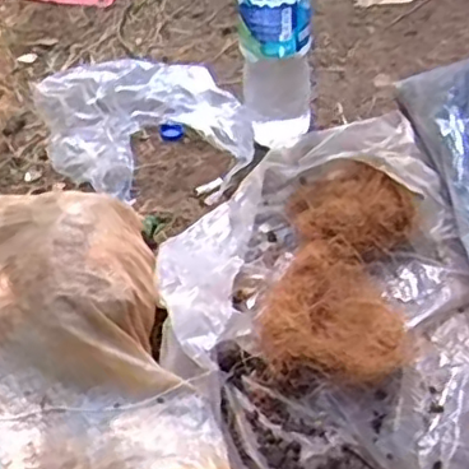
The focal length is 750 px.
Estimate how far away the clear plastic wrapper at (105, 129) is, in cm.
91.8
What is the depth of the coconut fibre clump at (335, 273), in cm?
78.5
